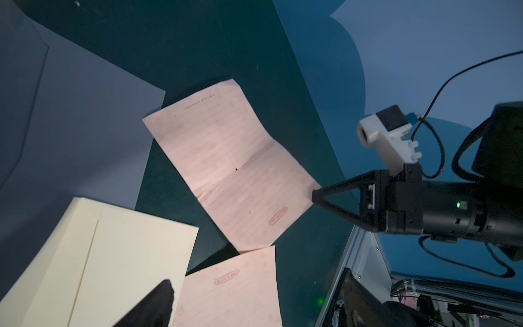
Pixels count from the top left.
### Viewed upside down, would the cream envelope @ (x=113, y=255) look lower in the photo than the grey-blue envelope @ (x=71, y=113)?
no

### To keep the cream envelope @ (x=113, y=255) in the shot while discarding one half, left or right, which half goes?
right

### If this image loads line by line from the top down, which of the cream envelope @ (x=113, y=255) or the grey-blue envelope @ (x=71, y=113) appears on screen first?
the grey-blue envelope

